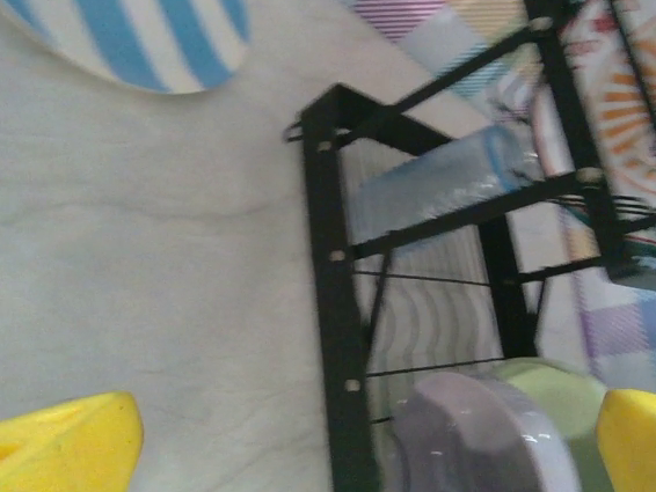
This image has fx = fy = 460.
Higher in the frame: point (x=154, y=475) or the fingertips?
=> The fingertips.
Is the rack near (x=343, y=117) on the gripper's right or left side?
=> Left.
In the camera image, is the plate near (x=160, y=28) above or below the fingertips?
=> Above.
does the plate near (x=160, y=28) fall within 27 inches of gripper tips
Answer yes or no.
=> Yes.
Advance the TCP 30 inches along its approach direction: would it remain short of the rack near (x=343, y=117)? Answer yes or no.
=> No.
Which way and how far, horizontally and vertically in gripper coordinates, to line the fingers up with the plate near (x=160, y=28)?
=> Left 6.2 inches, up 2.7 inches.
